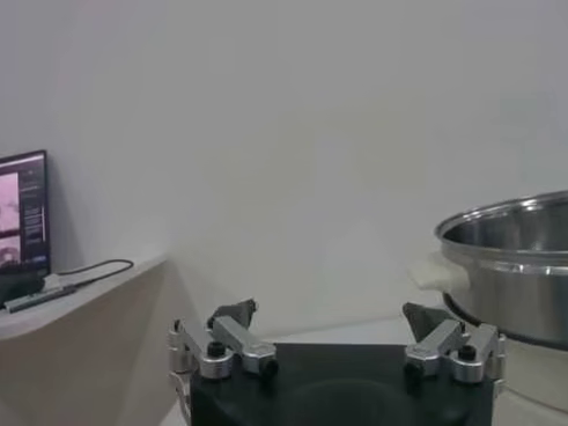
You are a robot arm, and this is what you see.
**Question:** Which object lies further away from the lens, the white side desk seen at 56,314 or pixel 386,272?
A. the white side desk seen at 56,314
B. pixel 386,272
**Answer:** B. pixel 386,272

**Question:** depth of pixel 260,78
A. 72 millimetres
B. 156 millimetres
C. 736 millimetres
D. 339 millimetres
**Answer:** C. 736 millimetres

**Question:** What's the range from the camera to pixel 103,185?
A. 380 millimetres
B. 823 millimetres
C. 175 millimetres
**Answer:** B. 823 millimetres

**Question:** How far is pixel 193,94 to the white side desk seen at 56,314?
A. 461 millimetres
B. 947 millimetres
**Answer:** A. 461 millimetres

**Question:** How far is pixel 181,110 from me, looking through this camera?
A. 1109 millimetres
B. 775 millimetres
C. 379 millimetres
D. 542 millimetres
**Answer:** B. 775 millimetres

